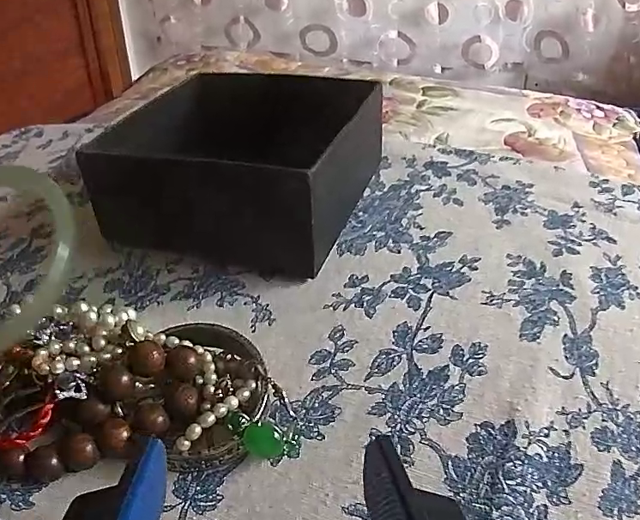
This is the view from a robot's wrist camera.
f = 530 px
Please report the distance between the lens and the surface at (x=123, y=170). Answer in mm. 241mm.
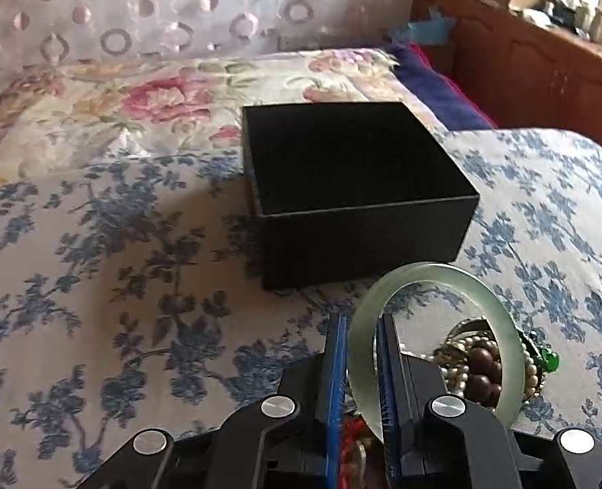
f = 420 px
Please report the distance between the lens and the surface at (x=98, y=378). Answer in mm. 194mm.
